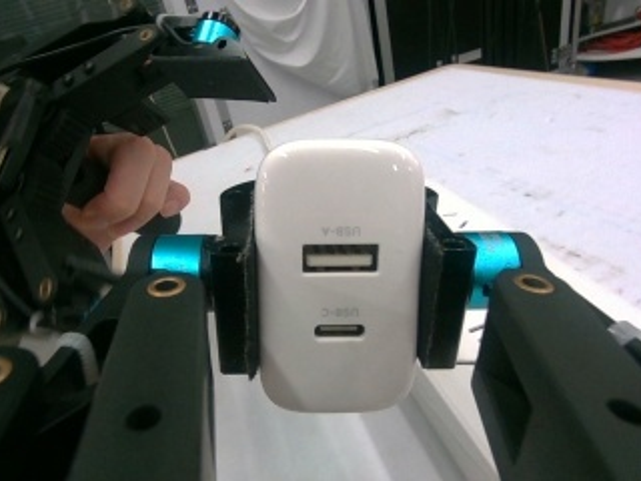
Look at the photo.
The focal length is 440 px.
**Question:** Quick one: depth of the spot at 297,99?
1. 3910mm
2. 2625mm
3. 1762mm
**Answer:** 3.

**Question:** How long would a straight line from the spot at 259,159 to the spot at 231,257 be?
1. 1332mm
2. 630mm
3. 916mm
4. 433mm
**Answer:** 4.

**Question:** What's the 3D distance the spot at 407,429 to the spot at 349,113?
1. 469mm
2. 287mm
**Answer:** 1.

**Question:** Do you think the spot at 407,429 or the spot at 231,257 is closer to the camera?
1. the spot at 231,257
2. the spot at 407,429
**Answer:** 1.

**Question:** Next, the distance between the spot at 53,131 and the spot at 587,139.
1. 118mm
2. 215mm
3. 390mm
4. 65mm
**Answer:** 3.

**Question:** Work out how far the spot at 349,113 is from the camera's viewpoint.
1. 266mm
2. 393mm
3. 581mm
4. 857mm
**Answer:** 3.

